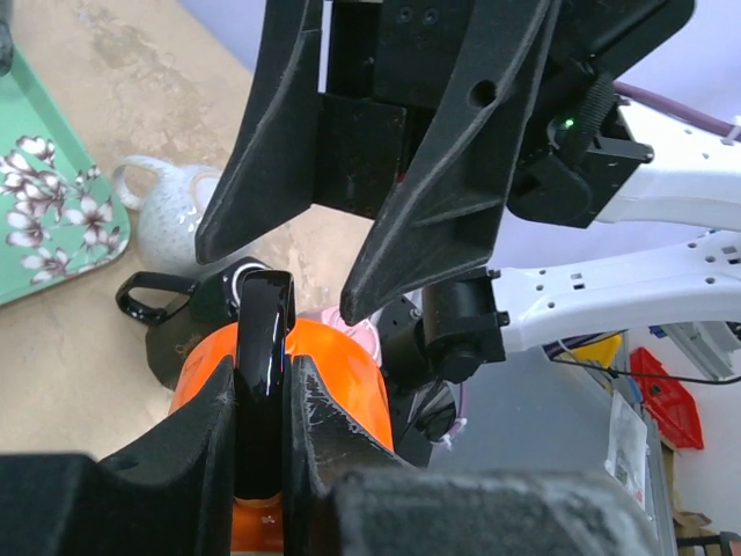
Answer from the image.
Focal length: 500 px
Query: Suppose a camera move to centre the pale speckled mug seen at (170, 209) is too small. Which side of centre will the pale speckled mug seen at (170, 209) still be on, left or right?
Result: left
Query: Turn the image a quarter turn anticlockwise: which of the black mug seen at (198, 313) or the pale speckled mug seen at (170, 209) is then nearer the right-hand edge?
Result: the black mug
Query: Cutting a taut straight cable from the camera to each object, which object, the black handle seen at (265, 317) or the pale speckled mug seen at (170, 209), gets the longer cable?
Result: the pale speckled mug
Query: If the photo is rotated 90 degrees clockwise, which ends up farther left: the pale speckled mug seen at (170, 209) or the black handle?
Result: the black handle
